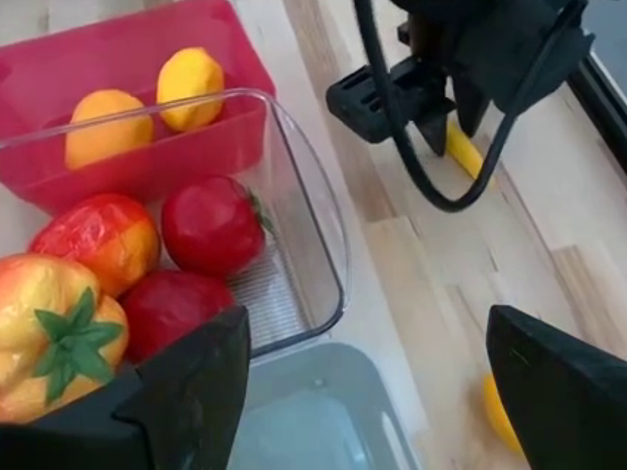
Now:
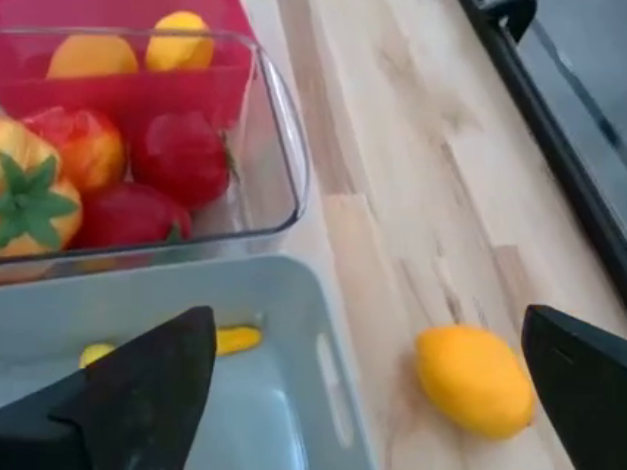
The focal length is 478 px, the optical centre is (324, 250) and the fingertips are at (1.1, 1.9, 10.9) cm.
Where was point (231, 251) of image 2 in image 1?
[284, 350]
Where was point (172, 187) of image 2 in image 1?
[210, 265]
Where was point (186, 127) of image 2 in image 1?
[212, 202]
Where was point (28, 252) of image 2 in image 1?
[85, 392]
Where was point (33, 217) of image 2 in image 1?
[81, 355]
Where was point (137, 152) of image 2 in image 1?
[169, 233]
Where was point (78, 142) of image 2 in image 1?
[109, 244]
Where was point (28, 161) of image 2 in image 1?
[65, 303]
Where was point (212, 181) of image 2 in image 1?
[248, 249]
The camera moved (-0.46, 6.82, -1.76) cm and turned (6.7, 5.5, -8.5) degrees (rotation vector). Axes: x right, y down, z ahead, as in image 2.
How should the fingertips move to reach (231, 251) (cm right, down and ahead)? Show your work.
In image 1: (284, 350)
Lens distortion: small
Without the rotation = (284, 350) rotated by (-6.7, -5.5, 8.5) degrees = (216, 401)
Parallax in y = 401 - 251 = 150 px
Pixels from centre = 401 - 250 = 151 px
Depth = (focal length * move down - pixels from centre * move ahead) / parallax = (478 * 6.82 - 151 * (-1.76)) / 150 = (3259.96 - (-265.76)) / 150 = 3525.72 / 150 = 23.5 cm
Right of the camera = (x - centre x) * depth / focal length = (231 - 324) * 23.5 / 478 = -4.6 cm
Down from the camera = (y - centre y) * depth / focal length = (251 - 250) * 23.5 / 478 = 0.0 cm
From the fingertips = (right, down, depth) - fingertips = (-4.6, 0.0, 23.5) - (1.1, 1.9, 10.9) = (-5.7, -1.9, 12.6) cm
Between the fingers? no
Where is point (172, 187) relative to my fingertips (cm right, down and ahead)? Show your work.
In image 1: (210, 265)
Lens distortion: small
Without the rotation = (210, 265) rotated by (-6.7, -5.5, 8.5) degrees = (154, 301)
Parallax in y = 301 - 187 = 114 px
Pixels from centre = 301 - 250 = 51 px
Depth = (focal length * move down - pixels from centre * move ahead) / parallax = (478 * 6.82 - 51 * (-1.76)) / 114 = (3259.96 - (-89.76)) / 114 = 3349.72 / 114 = 29.4 cm
Right of the camera = (x - centre x) * depth / focal length = (172 - 324) * 29.4 / 478 = -9.3 cm
Down from the camera = (y - centre y) * depth / focal length = (187 - 250) * 29.4 / 478 = -3.9 cm
From the fingertips = (right, down, depth) - fingertips = (-9.3, -3.9, 29.4) - (1.1, 1.9, 10.9) = (-10.4, -5.8, 18.5) cm
Between the fingers? no
